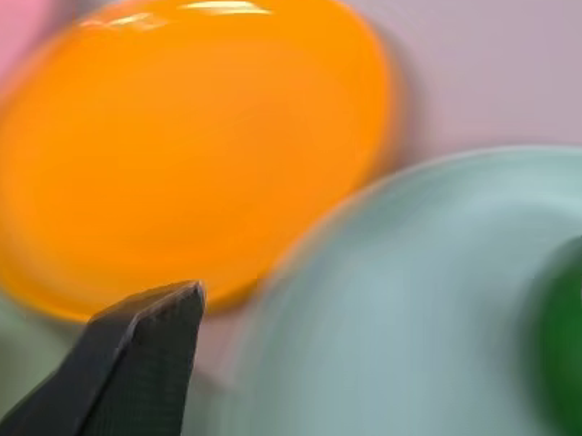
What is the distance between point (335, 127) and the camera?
0.786ft

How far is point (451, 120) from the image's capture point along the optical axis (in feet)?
0.769

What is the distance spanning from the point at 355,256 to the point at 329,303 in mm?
20

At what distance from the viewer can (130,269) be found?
0.756 ft

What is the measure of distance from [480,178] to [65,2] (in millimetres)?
270

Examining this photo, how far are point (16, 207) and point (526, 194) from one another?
21.4 centimetres

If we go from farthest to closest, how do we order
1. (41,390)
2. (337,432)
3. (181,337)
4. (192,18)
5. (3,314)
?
(192,18), (3,314), (337,432), (181,337), (41,390)

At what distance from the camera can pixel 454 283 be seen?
19.5 cm

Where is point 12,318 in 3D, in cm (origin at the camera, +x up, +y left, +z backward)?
(-4.1, 11.1, -23.6)

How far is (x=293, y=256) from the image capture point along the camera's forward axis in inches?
8.05

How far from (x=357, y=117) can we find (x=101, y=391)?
0.188 meters

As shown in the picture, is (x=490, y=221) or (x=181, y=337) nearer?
(x=181, y=337)

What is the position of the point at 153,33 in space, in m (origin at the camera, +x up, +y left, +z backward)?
(0.094, 0.070, -0.305)

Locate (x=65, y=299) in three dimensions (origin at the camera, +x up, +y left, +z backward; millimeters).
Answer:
(-32, 87, -226)

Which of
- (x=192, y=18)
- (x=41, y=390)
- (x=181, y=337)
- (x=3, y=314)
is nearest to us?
(x=41, y=390)

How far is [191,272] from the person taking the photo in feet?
0.730

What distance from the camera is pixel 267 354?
192 mm

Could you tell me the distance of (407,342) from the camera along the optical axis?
18.7cm

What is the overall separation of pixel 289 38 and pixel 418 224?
12.4 centimetres

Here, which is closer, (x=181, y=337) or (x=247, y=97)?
(x=181, y=337)

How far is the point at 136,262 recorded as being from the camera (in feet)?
0.765

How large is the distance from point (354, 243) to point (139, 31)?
0.179 metres

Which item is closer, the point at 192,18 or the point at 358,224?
the point at 358,224
